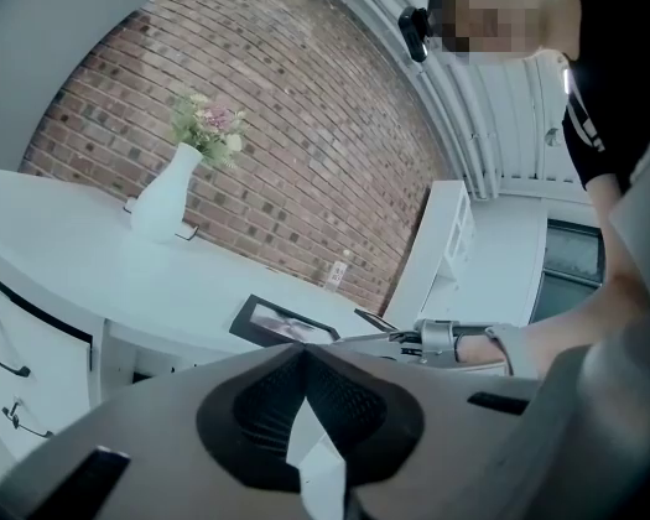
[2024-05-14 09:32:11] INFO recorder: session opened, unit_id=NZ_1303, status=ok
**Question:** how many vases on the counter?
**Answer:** Just one

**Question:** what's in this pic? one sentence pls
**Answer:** A tilted wide-angle gripper view of a white counter with a vase of flowers and a picture frame against a brick wall, with a person in a dark top at the right.

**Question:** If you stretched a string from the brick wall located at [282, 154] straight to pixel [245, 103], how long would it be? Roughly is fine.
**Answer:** 27cm

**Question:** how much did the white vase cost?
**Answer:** Can't tell the vase's price from a photo.

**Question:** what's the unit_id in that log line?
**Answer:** NZ_1303

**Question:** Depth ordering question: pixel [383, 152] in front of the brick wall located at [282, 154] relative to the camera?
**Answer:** no

